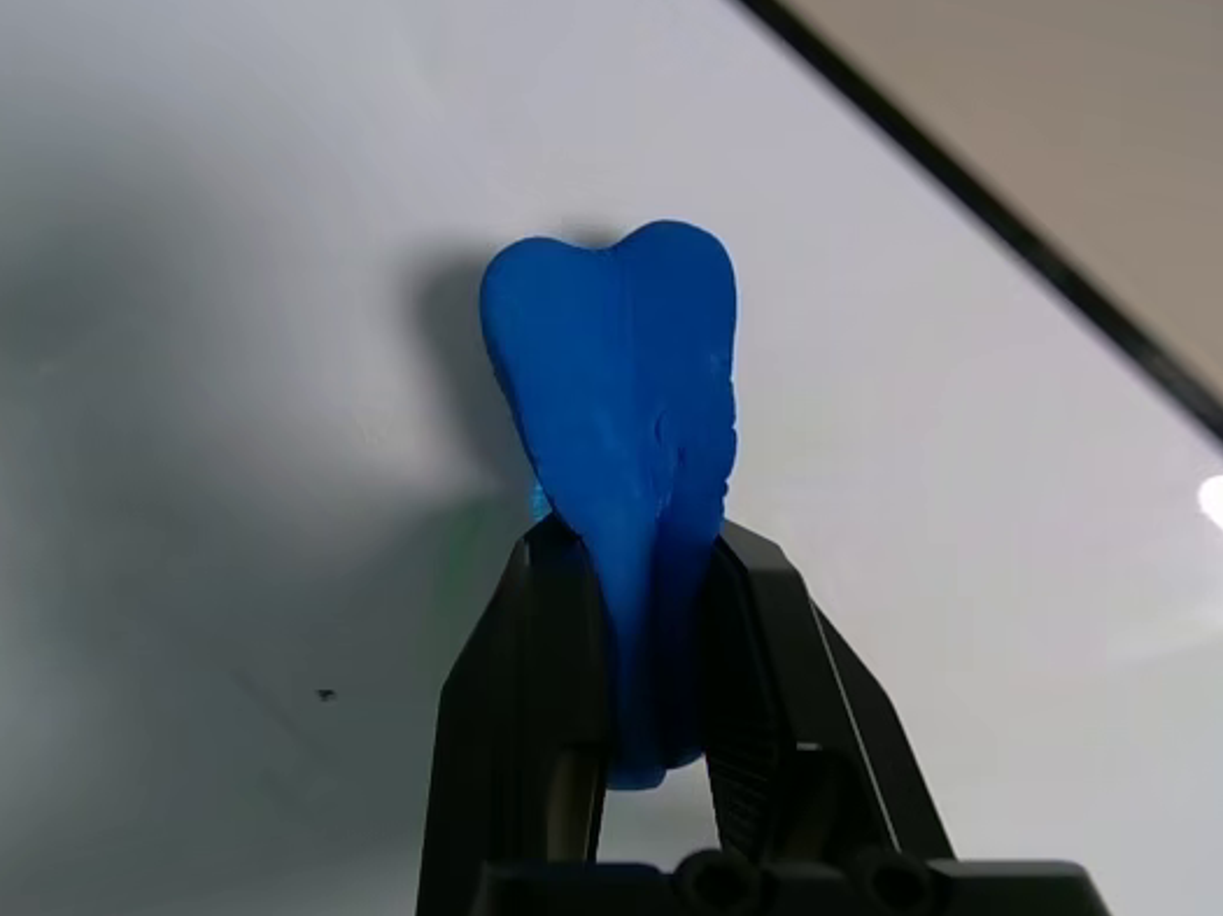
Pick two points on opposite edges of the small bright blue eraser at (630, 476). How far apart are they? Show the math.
True size ≈ 6.8 cm
Endpoints: (601, 248), (668, 768)
Size in the image = sqrt((668 - 601)^2 + (768 - 248)^2) = 524 px
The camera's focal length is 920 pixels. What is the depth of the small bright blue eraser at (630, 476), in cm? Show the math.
Distance from the camera = focal length * true size / size in the image = 920 * 6.8 / 524 = 11.9 cm
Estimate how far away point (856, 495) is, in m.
0.172
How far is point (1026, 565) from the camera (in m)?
0.174
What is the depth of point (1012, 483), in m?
0.173
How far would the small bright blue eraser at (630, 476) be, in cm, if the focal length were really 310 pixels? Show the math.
Distance from the camera = focal length * true size / size in the image = 310 * 6.8 / 524 = 4.0 cm
